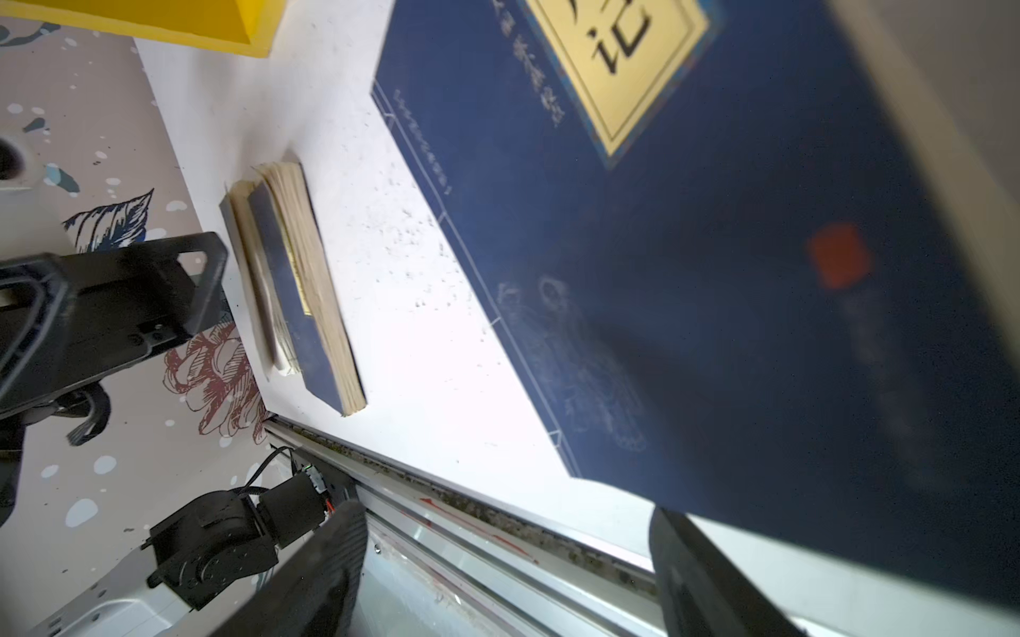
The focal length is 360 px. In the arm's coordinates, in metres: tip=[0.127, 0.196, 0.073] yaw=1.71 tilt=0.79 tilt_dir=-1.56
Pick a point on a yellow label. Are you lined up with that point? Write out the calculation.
Yellow label: at (621, 45)
Going straight down, the gripper lands at: (613, 414)
Offset right in the image ≈ -0.008 m, after correcting for the viewing angle (in raw pixels, the point is right of the landing spot)
Offset up in the image ≈ 0.108 m
Image right, in the arm's axes = (cos(yaw), sin(yaw)) = (cos(1.71), sin(1.71)) = (-0.139, 0.990)
Image up, in the arm's axes = (-sin(yaw), cos(yaw)) = (-0.990, -0.139)
Move = offset right × image right + offset up × image up = -0.008 × (-0.139, 0.990) + 0.108 × (-0.990, -0.139) = (-0.106, -0.023) m
Goal = tip + move = (0.127, 0.196) + (-0.106, -0.023) = (0.021, 0.173) m
Distance to move = √((-0.106)² + (-0.023)²) = 0.108 m
Lined up (within 0.02 m)? 0.108 ≥ 0.02, so no
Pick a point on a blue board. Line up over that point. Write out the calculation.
Blue board: at (734, 306)
Going straight down, the gripper lands at: (613, 414)
Offset right in the image ≈ 0.030 m
Offset up in the image ≈ 0.048 m
Image right, in the arm's axes = (cos(yaw), sin(yaw)) = (cos(1.71), sin(1.71)) = (-0.139, 0.990)
Image up, in the arm's axes = (-sin(yaw), cos(yaw)) = (-0.990, -0.139)
Move = offset right × image right + offset up × image up = 0.030 × (-0.139, 0.990) + 0.048 × (-0.990, -0.139) = (-0.052, 0.023) m
Goal = tip + move = (0.127, 0.196) + (-0.052, 0.023) = (0.075, 0.219) m
Distance to move = √((-0.052)² + 0.023²) = 0.057 m
Already lined up (within 0.02 m)? 0.057 ≥ 0.02, so no
